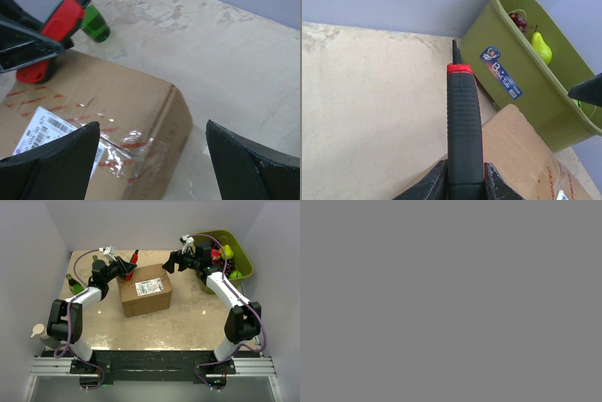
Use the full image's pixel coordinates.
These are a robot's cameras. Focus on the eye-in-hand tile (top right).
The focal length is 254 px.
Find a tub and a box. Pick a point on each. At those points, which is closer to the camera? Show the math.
Tub: pixel (542, 91), depth ≈ 49.5 cm
Box: pixel (528, 157), depth ≈ 24.8 cm
Comparison: 24.8 < 49.5
Closer: box
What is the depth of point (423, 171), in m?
0.385
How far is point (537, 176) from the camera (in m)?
0.239
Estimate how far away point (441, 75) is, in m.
0.534
